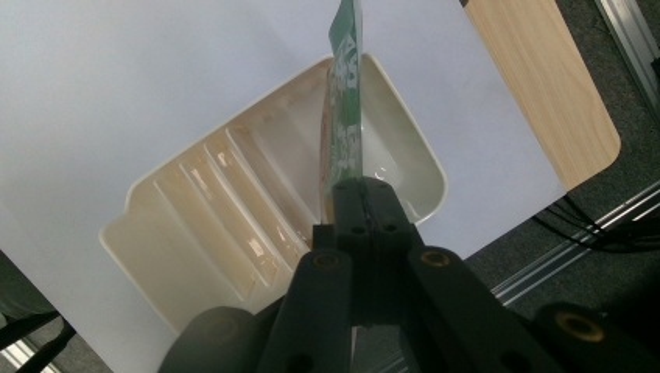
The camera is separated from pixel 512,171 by thirteen inches.
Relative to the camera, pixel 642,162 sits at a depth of forty-one inches.
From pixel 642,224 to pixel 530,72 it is forty-one inches.
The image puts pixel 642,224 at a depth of forty inches.
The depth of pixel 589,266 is forty-three inches.
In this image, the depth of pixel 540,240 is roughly forty-three inches.
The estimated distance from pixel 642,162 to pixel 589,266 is fourteen inches.
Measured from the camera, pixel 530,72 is thirteen inches away.
